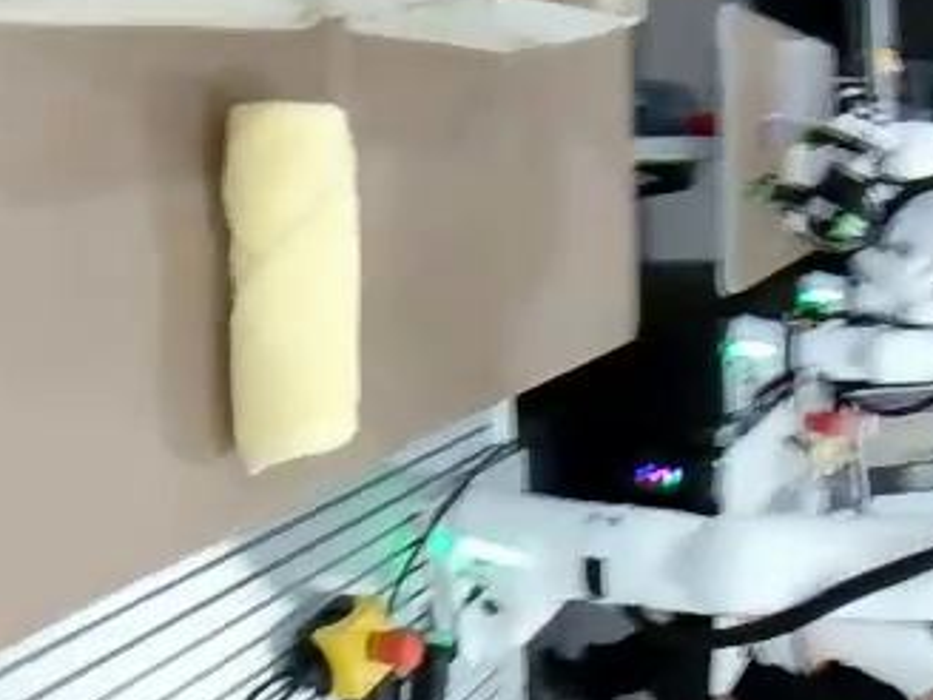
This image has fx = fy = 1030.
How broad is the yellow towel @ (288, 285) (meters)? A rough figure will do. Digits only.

0.08

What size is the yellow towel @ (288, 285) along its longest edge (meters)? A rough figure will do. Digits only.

0.21

